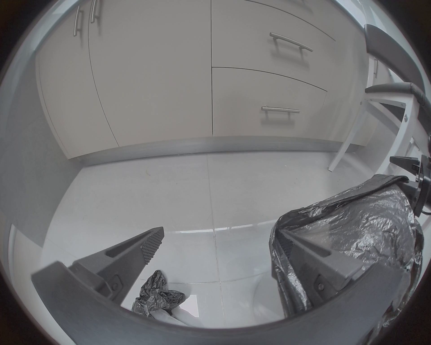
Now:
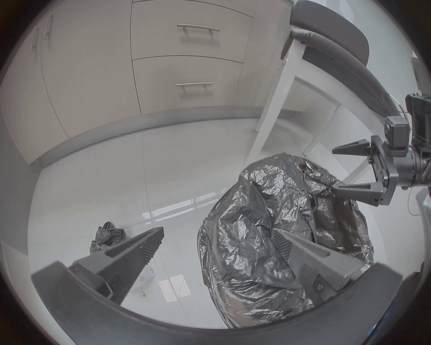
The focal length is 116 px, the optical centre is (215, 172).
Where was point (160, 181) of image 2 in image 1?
[234, 229]
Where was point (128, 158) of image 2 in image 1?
[191, 187]
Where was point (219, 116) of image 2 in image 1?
[290, 147]
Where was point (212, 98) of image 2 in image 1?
[292, 128]
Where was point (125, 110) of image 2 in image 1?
[194, 128]
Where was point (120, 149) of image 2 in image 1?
[180, 172]
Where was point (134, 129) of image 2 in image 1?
[197, 151]
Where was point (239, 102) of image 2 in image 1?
[316, 135]
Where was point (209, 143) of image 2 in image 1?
[287, 183]
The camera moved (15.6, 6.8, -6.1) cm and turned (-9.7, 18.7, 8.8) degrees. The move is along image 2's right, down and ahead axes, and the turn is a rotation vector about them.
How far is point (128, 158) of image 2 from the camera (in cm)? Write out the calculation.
In image 1: (191, 187)
Lens distortion: too large to triangulate
Depth ≈ 40.4 cm
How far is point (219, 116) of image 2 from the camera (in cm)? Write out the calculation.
In image 1: (290, 147)
Lens distortion: too large to triangulate
Depth ≈ 66.9 cm
